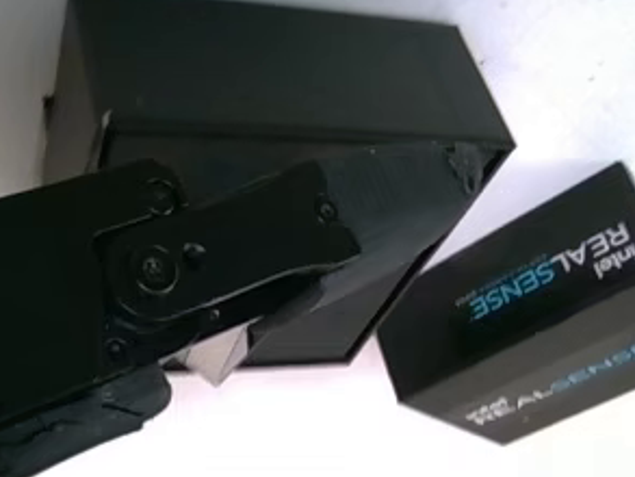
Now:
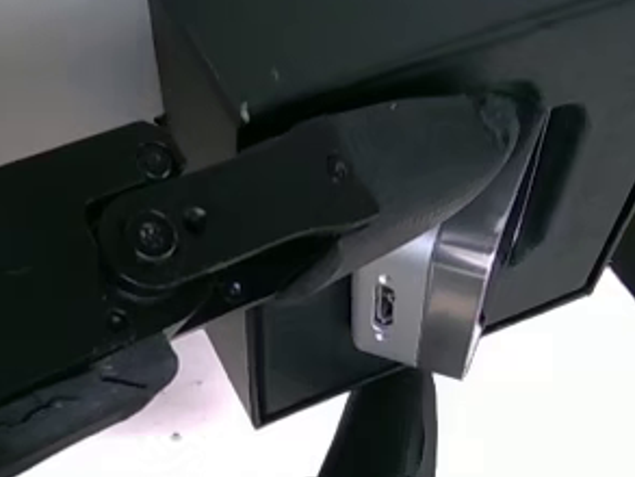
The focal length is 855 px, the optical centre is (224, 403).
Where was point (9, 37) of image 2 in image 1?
out of view
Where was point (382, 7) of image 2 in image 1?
[236, 77]
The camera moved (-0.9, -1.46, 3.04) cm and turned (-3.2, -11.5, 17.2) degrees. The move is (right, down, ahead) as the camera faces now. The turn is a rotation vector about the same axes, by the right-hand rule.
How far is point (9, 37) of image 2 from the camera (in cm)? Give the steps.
In image 1: out of view, so can't triangulate
Depth by eye ≈ 12.6 cm
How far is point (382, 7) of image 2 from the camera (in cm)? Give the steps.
In image 1: (236, 77)
Lens distortion: small
Without the rotation = (236, 77) rotated by (3.2, 11.5, -17.2) degrees = (301, 3)
Parallax in x = 301 - 382 = -81 px
Pixels from centre = 301 - 224 = 77 px
Depth = (focal length · move right - pixels from centre · move ahead) / parallax = (855 · (-0.9) - 77 · 3.04) / (-81) = (-769.5 - 234.08) / (-81) = -1003.58 / (-81) = 12.4 cm
